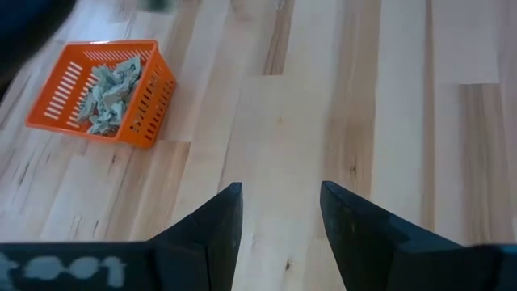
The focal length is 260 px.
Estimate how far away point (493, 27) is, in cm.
21.8
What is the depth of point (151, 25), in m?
0.37
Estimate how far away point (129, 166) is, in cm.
29.6
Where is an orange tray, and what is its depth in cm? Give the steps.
Pixel: (54, 111)
Opposite edges: (50, 74), (170, 100)
Span in pixels = sqrt((170 - 50)**2 + (100 - 74)**2) = 123 px
True span ~ 15.2 cm
Depth = focal length * true span / span in pixels = 260 * 15.2 / 123 = 32.1 cm
